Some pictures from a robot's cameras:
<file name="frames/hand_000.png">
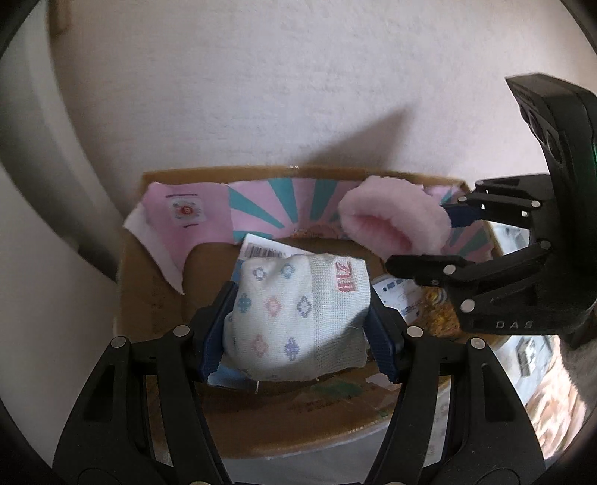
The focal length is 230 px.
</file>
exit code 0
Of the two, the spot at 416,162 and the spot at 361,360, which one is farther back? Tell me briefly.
It would be the spot at 416,162.

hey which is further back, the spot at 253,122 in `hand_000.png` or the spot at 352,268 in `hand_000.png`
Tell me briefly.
The spot at 253,122 in `hand_000.png` is more distant.

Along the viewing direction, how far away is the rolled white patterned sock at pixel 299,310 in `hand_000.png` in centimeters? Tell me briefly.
Approximately 8.4 cm.

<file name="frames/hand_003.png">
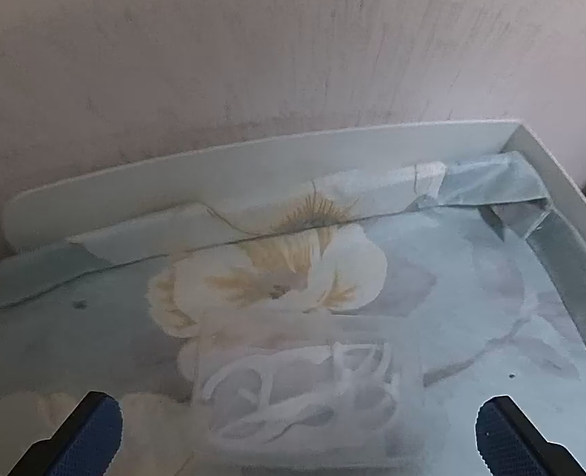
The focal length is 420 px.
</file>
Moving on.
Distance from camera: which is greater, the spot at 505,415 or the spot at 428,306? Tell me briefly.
The spot at 428,306 lies farther out.

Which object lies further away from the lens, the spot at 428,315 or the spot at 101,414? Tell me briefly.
That would be the spot at 428,315.

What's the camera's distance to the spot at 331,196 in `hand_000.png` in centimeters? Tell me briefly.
Around 19.5 cm.

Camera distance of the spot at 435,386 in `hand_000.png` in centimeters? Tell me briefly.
I'd estimate 4.9 cm.

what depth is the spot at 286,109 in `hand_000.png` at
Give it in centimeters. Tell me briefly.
Looks like 14.1 cm.

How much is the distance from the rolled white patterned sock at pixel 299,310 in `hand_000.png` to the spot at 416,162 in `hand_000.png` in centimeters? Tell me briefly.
About 18.8 cm, straight-line.

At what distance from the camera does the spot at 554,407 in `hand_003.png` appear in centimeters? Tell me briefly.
The depth is 12.5 cm.

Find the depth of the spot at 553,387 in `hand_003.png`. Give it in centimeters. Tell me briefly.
I'd say 13.0 cm.

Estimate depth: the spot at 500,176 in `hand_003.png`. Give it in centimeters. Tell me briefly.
17.5 cm or so.

